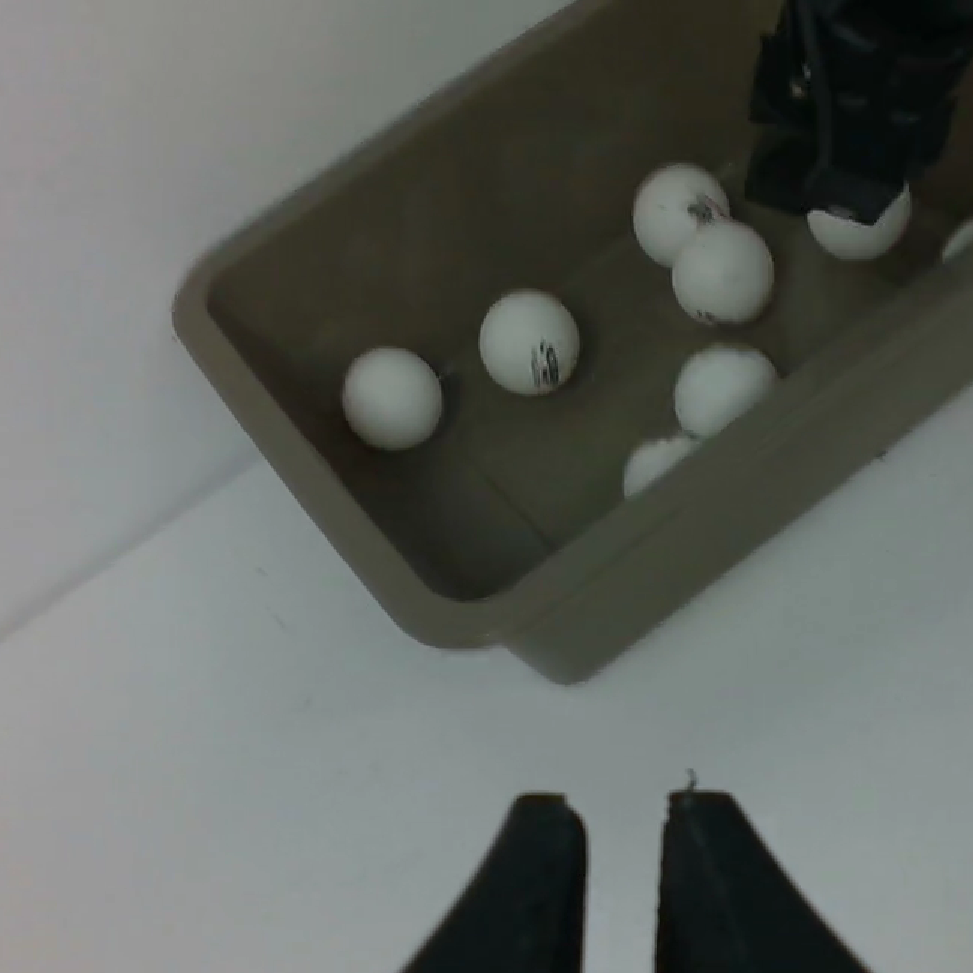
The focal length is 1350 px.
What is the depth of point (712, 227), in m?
0.528
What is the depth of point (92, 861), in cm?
48.3
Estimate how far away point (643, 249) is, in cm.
59.0
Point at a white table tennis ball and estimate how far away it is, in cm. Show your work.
Location: (528, 335)
Opposite edges: (530, 291), (530, 395)
Size in the image = 395 − 291 = 104 px
Actual size ≈ 4.0 cm
Depth = focal length × actual size ÷ size in the image = 1350 × 4.0 ÷ 104 = 51.9 cm
